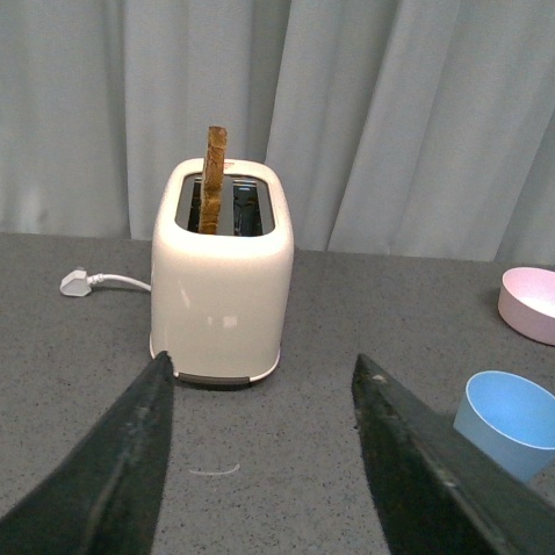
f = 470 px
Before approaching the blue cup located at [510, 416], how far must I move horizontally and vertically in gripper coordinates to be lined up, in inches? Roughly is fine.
10 inches to the right, 9 inches down
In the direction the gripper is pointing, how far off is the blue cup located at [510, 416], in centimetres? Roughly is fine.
21 centimetres
